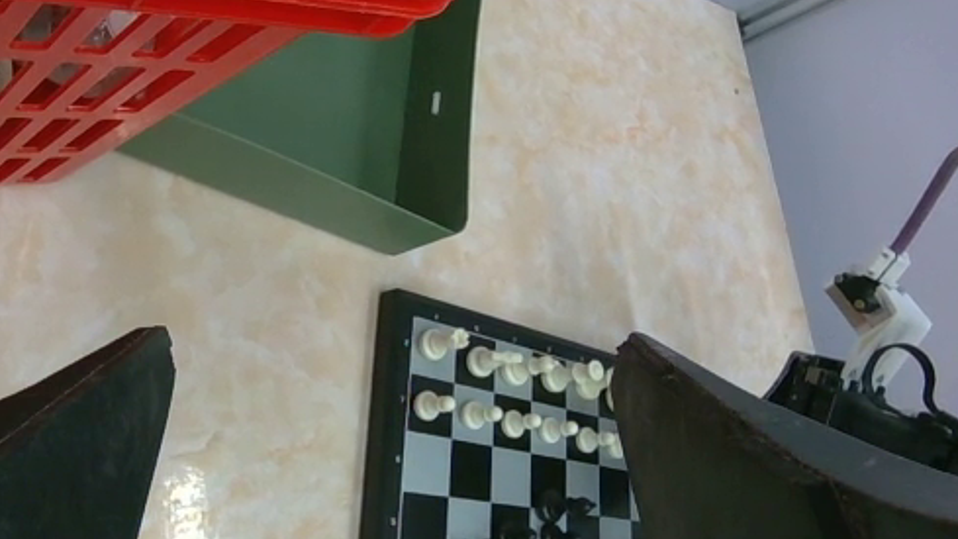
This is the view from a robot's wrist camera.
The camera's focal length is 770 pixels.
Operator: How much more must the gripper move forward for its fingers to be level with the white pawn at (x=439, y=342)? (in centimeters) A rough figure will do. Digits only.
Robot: 16
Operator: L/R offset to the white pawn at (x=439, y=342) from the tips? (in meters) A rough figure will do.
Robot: 0.03 right
